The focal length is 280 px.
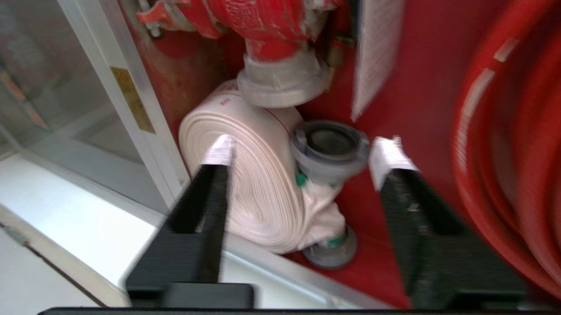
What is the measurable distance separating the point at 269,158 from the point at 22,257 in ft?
2.497

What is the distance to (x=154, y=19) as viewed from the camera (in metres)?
0.301

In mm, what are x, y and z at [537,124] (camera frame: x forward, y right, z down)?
(197, 181, -24)

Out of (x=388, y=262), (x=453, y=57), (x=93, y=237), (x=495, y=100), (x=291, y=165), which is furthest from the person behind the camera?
(x=93, y=237)

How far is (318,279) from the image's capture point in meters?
0.457

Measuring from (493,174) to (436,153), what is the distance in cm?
11.2

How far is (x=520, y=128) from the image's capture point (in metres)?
0.216

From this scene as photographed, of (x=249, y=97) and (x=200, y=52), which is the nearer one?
(x=249, y=97)

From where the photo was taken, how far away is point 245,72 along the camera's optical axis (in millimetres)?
312

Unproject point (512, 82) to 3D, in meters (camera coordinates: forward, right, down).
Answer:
(0.229, 0.189, -0.063)

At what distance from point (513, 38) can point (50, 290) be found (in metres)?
0.891

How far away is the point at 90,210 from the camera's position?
0.763 meters

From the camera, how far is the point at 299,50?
0.285 metres

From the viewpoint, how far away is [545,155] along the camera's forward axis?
0.622ft

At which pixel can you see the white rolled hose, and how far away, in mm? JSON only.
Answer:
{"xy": [245, 174], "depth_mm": 398}

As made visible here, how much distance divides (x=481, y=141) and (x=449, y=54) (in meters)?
0.106

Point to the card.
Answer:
(377, 57)

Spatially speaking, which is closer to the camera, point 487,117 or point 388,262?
point 487,117

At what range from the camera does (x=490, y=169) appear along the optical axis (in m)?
0.259

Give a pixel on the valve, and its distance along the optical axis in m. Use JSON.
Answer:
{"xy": [262, 21], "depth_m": 0.244}
